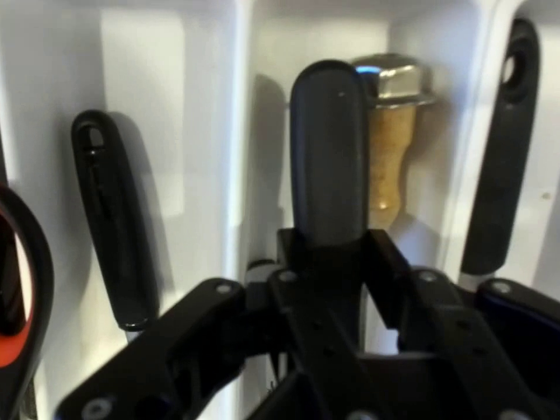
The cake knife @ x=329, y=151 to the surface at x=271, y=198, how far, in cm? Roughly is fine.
7 cm
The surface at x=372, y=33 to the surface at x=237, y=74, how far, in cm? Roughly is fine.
8 cm
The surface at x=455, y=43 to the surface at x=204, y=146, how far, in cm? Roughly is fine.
12 cm
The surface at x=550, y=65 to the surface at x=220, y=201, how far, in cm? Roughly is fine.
17 cm
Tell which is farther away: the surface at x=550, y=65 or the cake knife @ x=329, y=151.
the surface at x=550, y=65
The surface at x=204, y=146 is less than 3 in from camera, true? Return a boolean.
false
